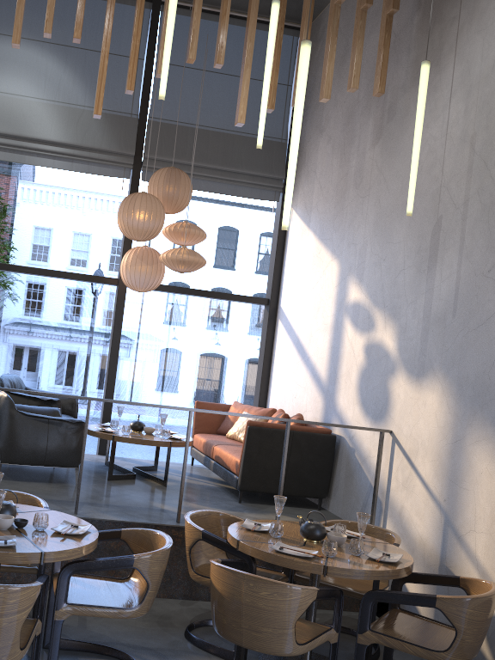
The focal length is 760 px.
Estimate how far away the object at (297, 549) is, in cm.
424.2
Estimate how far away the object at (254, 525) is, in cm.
476.7
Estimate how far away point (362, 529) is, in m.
4.423
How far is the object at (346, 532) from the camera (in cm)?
491.1
